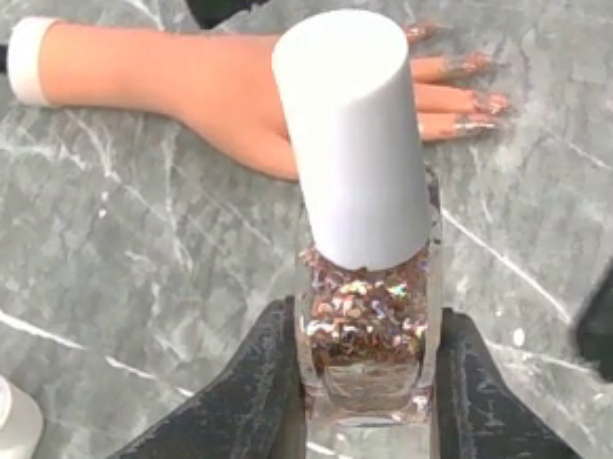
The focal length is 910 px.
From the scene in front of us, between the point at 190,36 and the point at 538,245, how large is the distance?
216 mm

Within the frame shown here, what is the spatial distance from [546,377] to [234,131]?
20.0 cm

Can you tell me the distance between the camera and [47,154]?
52.0 centimetres

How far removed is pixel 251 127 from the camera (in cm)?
47.5

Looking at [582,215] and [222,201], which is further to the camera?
[222,201]

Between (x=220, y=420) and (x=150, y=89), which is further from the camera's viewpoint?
(x=150, y=89)

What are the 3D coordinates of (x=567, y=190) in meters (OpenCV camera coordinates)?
(0.137, -0.020, 0.461)

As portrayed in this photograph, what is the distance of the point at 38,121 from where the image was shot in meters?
0.531

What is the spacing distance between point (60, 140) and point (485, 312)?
254 mm

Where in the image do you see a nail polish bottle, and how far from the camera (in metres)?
(367, 323), 0.120 metres

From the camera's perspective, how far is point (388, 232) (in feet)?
0.369

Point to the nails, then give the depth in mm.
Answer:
[496,102], 472 mm

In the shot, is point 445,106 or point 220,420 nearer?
point 220,420

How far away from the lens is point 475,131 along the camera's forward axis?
1.533 feet

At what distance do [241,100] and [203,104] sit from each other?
21mm

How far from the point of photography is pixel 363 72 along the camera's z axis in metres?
0.098

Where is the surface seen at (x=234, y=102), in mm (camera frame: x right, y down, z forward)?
(-35, -66, 477)

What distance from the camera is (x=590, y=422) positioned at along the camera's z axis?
40.8 cm

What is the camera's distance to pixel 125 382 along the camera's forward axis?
1.486 feet
